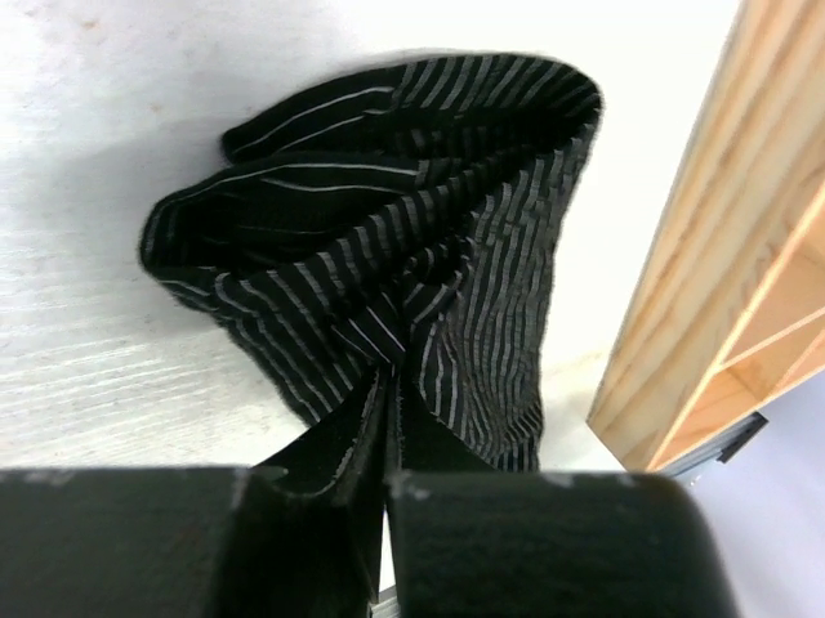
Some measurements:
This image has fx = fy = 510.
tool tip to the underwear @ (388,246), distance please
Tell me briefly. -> The separation between the fingertips and the underwear @ (388,246) measures 3.8 centimeters.
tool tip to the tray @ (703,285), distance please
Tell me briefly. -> The separation between the fingertips and the tray @ (703,285) measures 14.7 centimeters.
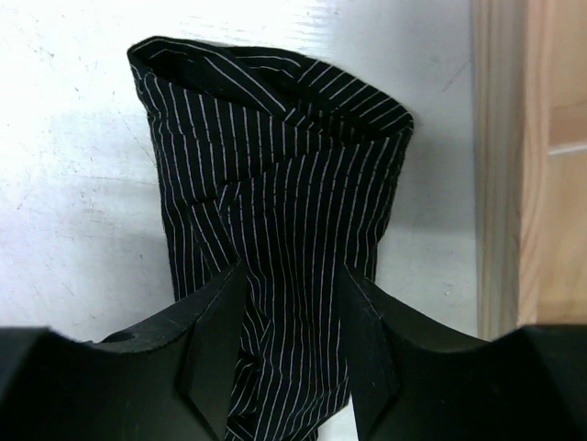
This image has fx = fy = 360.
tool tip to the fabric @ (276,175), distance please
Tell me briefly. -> The separation between the fingertips and the fabric @ (276,175) measures 4.0 centimeters.
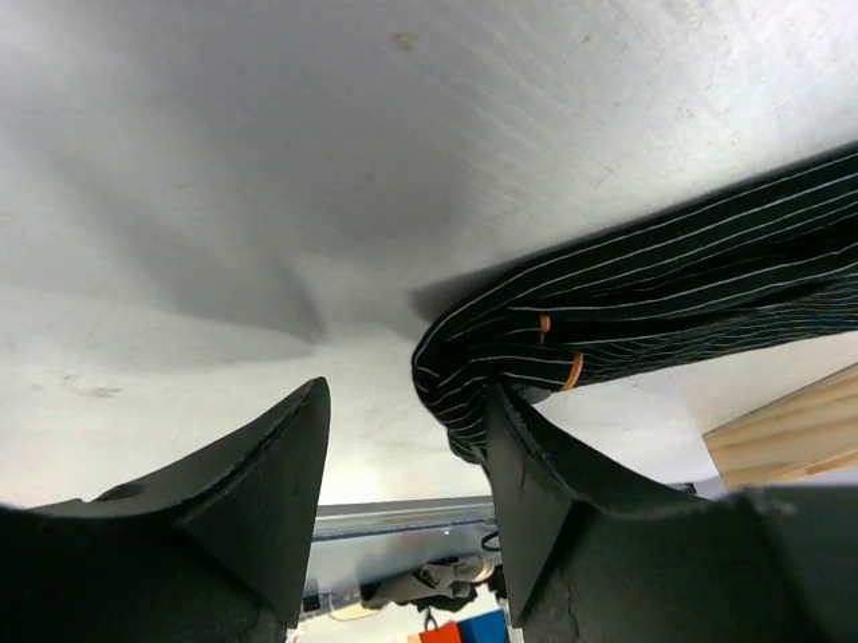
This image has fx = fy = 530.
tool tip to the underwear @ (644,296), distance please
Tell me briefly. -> The separation between the fingertips and the underwear @ (644,296) measures 7.5 centimeters.
